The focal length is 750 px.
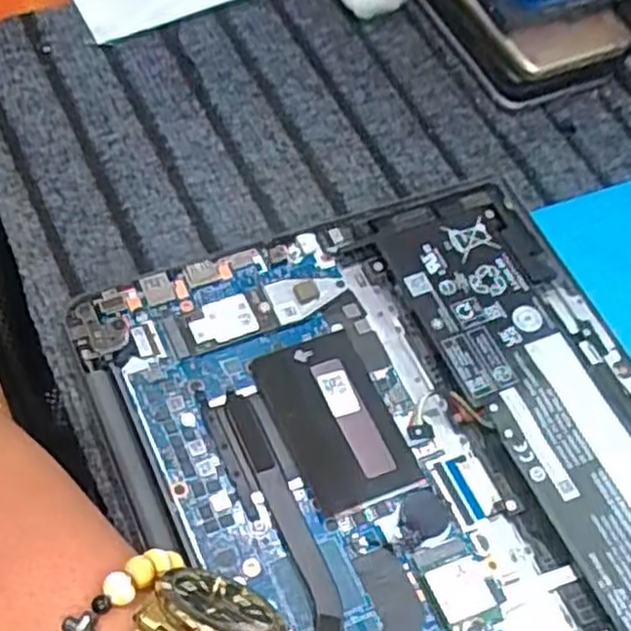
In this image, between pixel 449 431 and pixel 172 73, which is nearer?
pixel 449 431

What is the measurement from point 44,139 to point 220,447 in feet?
0.69

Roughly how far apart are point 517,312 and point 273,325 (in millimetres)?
111

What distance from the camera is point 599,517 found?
308mm

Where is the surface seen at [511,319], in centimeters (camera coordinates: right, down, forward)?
(8.6, 0.5, 35.9)

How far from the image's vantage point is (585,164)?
452mm

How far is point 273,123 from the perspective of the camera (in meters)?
0.44

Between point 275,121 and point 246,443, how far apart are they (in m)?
0.20

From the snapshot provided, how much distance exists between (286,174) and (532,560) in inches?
9.10

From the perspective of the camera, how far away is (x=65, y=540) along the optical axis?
21.7cm

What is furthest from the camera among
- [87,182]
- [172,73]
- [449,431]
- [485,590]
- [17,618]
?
[172,73]

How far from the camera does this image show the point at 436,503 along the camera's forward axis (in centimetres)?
30.5

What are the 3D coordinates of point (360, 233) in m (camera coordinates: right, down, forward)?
(0.019, -0.036, 0.378)

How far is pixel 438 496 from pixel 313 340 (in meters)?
0.09

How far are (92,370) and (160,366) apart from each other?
29 millimetres

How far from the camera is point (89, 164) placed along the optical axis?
405 millimetres

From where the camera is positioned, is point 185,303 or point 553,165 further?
point 553,165

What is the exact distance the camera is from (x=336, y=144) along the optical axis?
0.43 meters

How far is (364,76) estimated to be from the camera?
46.5cm

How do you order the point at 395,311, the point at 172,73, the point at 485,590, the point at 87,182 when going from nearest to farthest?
the point at 485,590 → the point at 395,311 → the point at 87,182 → the point at 172,73

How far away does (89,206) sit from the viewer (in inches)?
15.31

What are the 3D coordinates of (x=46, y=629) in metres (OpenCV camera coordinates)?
(-0.077, 0.089, 0.194)
